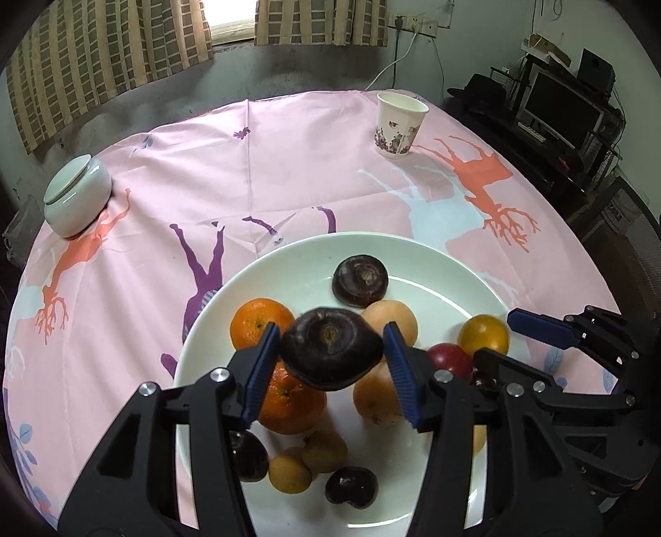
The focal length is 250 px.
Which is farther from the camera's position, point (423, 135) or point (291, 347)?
point (423, 135)

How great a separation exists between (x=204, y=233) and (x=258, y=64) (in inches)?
33.20

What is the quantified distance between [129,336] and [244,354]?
0.540ft

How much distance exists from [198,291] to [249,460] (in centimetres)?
14.9

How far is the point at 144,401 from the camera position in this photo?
0.183ft

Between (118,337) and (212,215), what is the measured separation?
164mm

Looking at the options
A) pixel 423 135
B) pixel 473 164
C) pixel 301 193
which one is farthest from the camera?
pixel 423 135

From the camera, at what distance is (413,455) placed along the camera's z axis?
0.428 ft

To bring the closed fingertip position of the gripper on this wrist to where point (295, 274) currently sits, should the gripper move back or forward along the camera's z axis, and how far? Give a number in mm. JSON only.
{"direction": "forward", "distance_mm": 62}

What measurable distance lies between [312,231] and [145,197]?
0.239m

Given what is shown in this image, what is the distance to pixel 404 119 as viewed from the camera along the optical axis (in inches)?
10.97

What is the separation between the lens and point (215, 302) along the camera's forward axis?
6.35 inches

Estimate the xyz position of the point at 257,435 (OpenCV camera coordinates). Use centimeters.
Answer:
(-4.9, 11.5, 13.6)

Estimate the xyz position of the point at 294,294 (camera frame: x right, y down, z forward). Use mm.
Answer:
(-27, 24, 190)

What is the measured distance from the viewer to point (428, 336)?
18.2 cm

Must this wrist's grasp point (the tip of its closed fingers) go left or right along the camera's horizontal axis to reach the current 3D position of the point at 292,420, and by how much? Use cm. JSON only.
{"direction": "left", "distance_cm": 2.1}

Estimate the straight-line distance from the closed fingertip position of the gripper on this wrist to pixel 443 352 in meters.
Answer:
0.075

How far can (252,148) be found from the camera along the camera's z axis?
13.12 inches

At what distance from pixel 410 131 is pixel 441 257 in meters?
0.198

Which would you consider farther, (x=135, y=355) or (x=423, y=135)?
(x=423, y=135)

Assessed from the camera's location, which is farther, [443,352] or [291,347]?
[443,352]

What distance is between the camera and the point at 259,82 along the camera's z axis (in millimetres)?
754

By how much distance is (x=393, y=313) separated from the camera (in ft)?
0.528

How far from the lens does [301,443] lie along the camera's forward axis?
135 mm

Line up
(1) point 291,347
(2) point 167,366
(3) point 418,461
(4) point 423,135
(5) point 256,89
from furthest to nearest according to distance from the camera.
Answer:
(5) point 256,89 > (4) point 423,135 > (2) point 167,366 > (3) point 418,461 > (1) point 291,347

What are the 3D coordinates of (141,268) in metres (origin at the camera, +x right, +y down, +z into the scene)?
(-0.197, 0.007, 0.212)

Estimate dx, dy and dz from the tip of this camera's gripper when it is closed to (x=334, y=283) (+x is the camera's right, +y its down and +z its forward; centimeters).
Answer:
(0.3, -1.9, 5.8)
